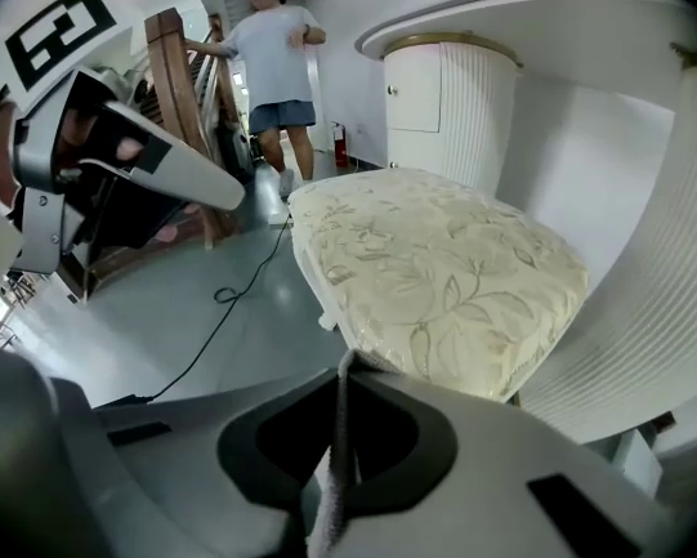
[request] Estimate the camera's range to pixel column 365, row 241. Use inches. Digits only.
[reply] 6.1
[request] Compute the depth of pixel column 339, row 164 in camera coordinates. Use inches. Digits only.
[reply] 79.8
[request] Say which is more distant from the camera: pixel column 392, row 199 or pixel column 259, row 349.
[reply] pixel column 259, row 349
